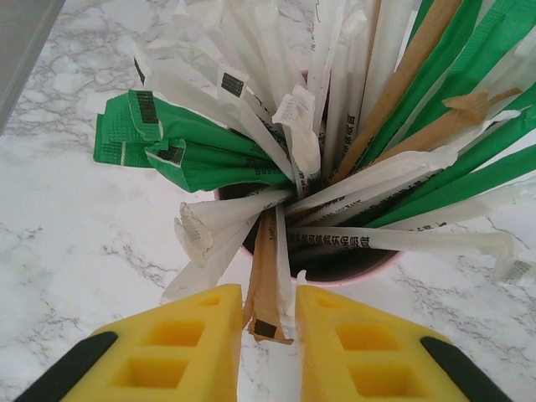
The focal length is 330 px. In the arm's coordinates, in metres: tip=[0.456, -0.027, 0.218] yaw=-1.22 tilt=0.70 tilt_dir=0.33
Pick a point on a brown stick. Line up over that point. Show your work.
Brown stick: at (266, 276)
Where the gripper would land: (269, 300)
Error right in the image ≈ -0.001 m
Error up in the image ≈ 0.006 m
Image right, in the arm's axes = (cos(yaw), sin(yaw)) = (cos(-1.22), sin(-1.22)) = (0.344, -0.939)
Image up, in the arm's axes = (-sin(yaw), cos(yaw)) = (0.939, 0.344)
Move = error right · image right + error up · image up = -0.001 · (0.344, -0.939) + 0.006 · (0.939, 0.344) = (0.005, 0.003) m
Goal = tip + move = (0.456, -0.027) + (0.005, 0.003) = (0.461, -0.024) m
Distance to move = √(0.005² + 0.003²) = 0.006 m
Lined up before moving (within 0.02 m)? 0.006 < 0.02, so yes
